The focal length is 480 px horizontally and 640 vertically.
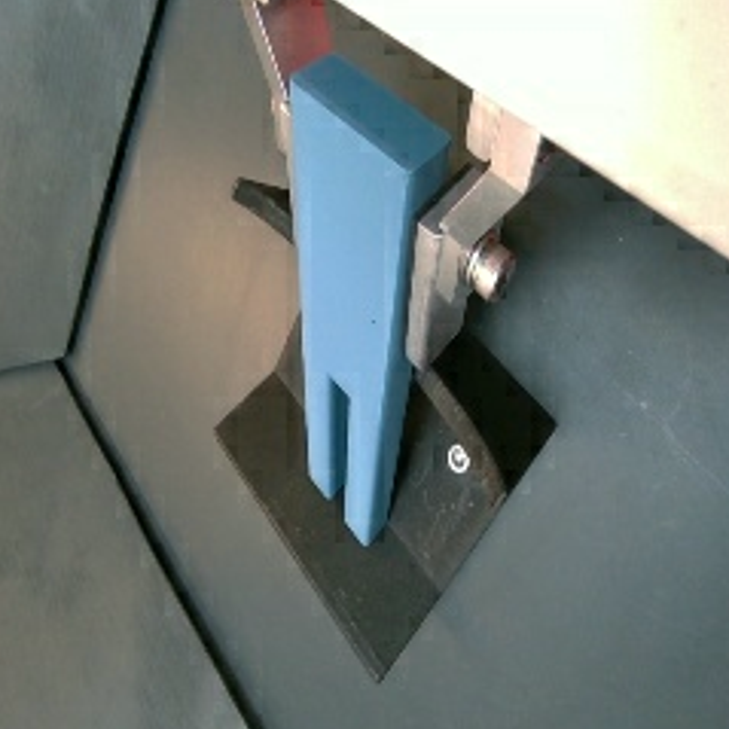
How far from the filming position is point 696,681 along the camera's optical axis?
17.3 centimetres

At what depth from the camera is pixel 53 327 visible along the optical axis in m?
0.358

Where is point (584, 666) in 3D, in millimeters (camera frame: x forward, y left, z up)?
(192, -89, -92)

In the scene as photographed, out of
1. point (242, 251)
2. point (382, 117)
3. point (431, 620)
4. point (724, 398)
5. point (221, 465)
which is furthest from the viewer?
point (221, 465)

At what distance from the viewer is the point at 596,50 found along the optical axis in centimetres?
6.7

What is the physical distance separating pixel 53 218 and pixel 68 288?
41 millimetres

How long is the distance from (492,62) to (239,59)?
0.730 feet

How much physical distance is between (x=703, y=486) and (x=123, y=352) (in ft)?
1.115

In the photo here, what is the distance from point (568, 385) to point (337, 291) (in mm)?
102

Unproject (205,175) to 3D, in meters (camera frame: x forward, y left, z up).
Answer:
(0.280, 0.094, 0.084)

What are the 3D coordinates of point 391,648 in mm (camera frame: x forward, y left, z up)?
(204, -12, -92)

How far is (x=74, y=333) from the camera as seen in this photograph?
1.207 feet

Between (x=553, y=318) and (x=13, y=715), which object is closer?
(x=553, y=318)

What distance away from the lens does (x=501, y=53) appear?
0.076m

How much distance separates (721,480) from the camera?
0.542 ft

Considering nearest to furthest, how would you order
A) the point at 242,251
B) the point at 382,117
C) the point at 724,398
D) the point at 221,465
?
the point at 382,117 → the point at 724,398 → the point at 242,251 → the point at 221,465

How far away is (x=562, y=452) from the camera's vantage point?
0.191 m

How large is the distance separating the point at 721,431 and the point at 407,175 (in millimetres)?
136

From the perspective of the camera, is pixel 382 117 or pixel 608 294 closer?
pixel 382 117

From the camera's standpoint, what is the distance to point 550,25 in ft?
0.229

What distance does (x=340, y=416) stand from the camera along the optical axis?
195 millimetres

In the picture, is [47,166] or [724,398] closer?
[724,398]

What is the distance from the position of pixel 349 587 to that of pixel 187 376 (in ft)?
0.510
